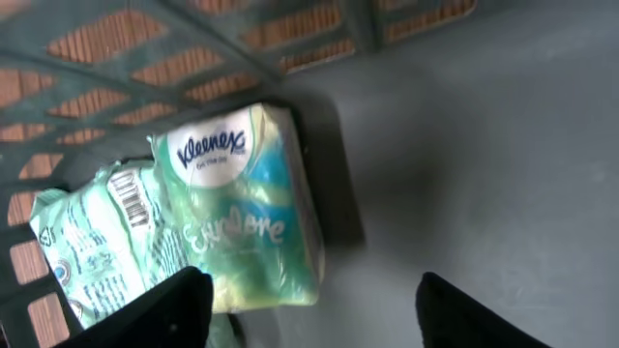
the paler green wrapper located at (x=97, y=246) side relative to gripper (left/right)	Left
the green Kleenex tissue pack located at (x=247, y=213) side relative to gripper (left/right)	Left
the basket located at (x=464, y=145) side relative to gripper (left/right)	Right
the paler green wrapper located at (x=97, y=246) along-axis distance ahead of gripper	0.041 metres
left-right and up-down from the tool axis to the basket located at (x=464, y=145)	Right by 0.058 metres, up by 0.031 metres
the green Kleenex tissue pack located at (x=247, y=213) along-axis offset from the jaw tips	0.023 metres
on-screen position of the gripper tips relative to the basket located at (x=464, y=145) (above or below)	Below
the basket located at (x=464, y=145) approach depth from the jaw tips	0.038 metres
